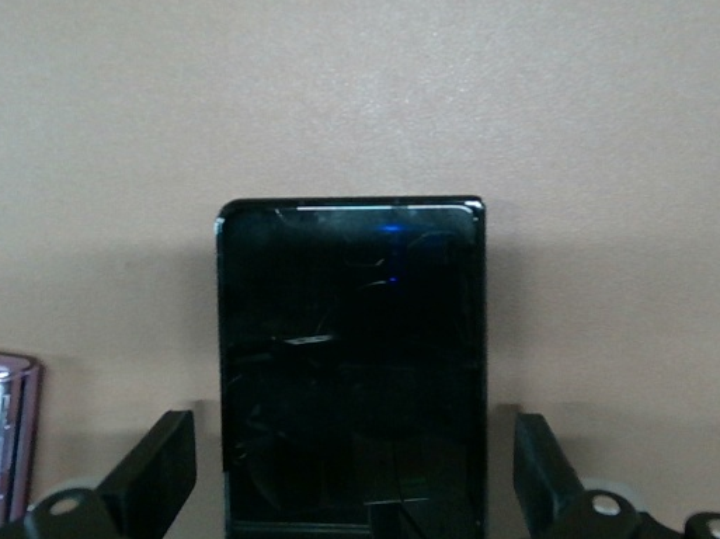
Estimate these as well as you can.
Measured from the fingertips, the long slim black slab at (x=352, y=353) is 0.037 m away.
